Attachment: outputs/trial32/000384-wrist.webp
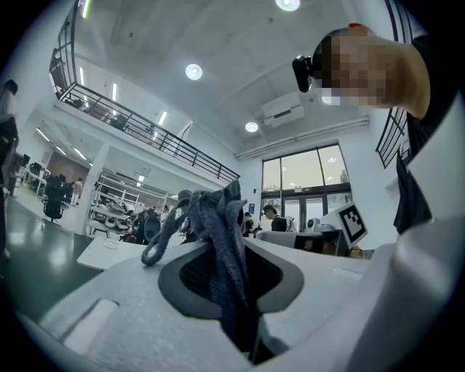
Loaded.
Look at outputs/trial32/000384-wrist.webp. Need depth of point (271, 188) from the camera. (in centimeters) It's 466 centimetres away.
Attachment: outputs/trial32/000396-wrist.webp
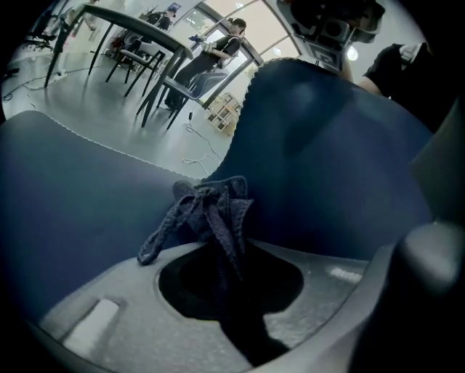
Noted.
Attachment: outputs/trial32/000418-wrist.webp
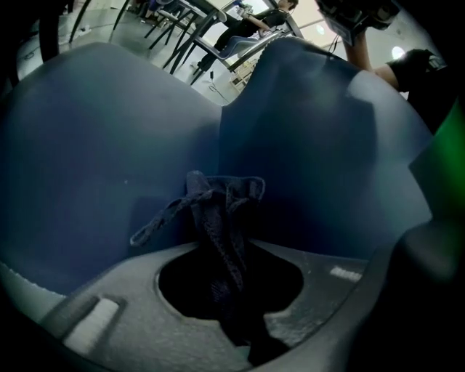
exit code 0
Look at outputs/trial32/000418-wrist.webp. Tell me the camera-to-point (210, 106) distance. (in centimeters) It's roughly 21 centimetres from the lens.
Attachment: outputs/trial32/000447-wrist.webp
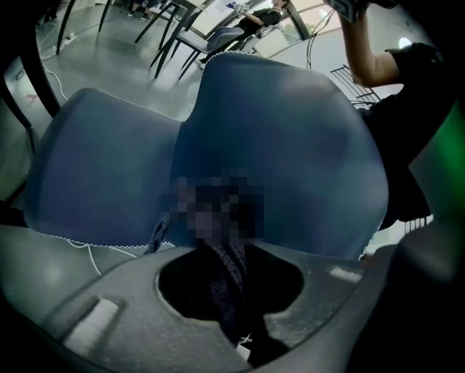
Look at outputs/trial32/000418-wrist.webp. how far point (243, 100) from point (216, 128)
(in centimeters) It's about 9 centimetres.
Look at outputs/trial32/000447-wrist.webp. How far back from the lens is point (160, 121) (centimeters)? That's 27 centimetres.
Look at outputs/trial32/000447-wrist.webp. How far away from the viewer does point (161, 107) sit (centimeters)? 75 centimetres, roughly.
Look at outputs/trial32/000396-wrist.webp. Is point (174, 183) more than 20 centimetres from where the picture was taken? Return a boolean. false
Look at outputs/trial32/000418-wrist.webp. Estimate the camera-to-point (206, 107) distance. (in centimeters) About 21 centimetres from the camera.
